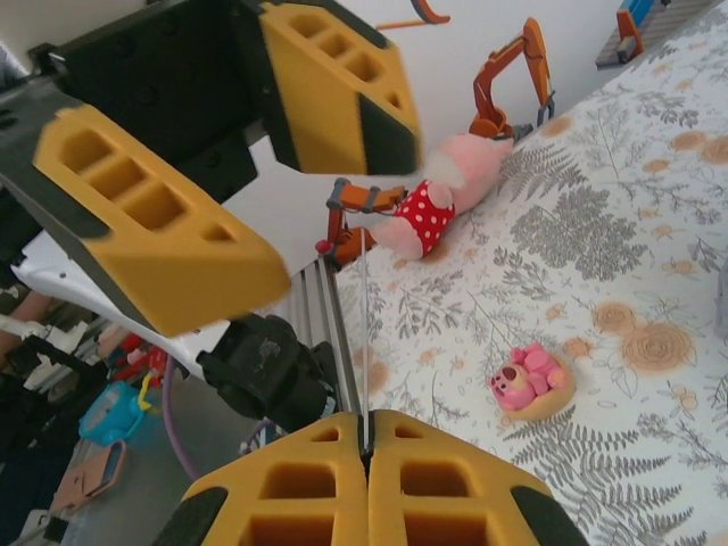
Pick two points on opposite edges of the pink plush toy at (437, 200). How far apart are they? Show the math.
Physical size ≈ 17.9 cm
Edge pixels: (396, 252), (487, 139)
Size in the image = √((487 − 396)² + (252 − 139)²) = 145 px
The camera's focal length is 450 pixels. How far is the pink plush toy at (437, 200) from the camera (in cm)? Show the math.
Depth = focal length × physical size ÷ size in the image = 450 × 17.9 ÷ 145 = 55.6 cm
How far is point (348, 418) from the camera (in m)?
0.09
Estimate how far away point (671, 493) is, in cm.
26.9
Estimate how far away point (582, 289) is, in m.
0.40
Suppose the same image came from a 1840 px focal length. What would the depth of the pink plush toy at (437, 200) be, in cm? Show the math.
Depth = focal length × physical size ÷ size in the image = 1840 × 17.9 ÷ 145 = 227.1 cm
